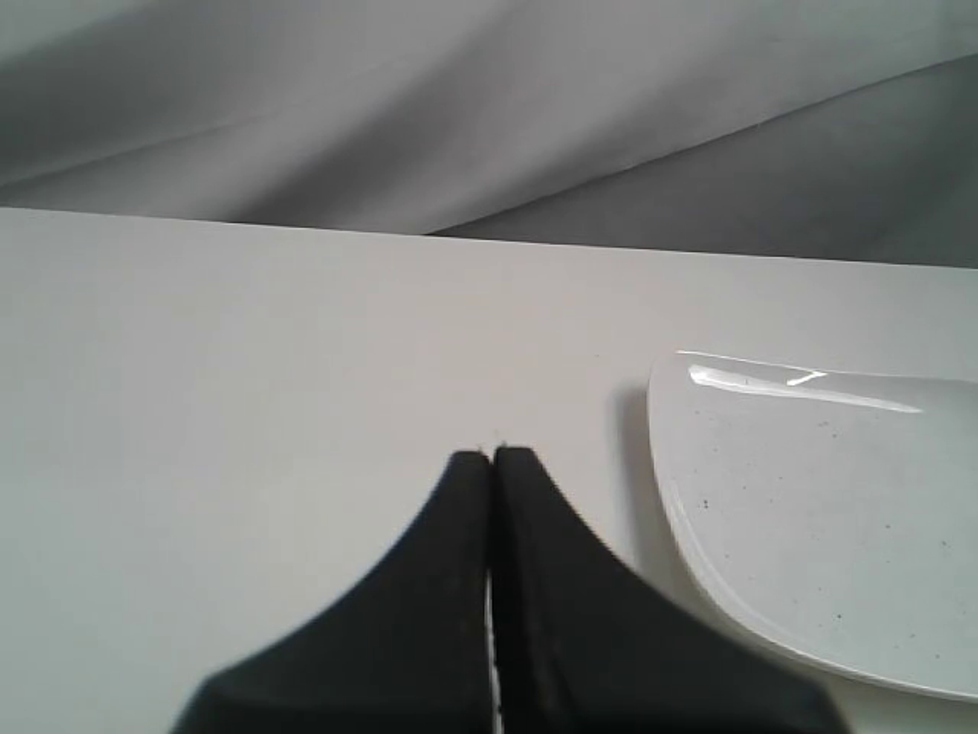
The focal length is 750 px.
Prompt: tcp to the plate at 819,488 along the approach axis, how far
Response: 0.257 m along the approach axis.

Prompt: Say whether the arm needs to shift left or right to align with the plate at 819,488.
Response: For the plate at 819,488, it's right.

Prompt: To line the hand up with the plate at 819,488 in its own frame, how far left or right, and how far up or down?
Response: You'd move 0.180 m to the right and 0.153 m down.

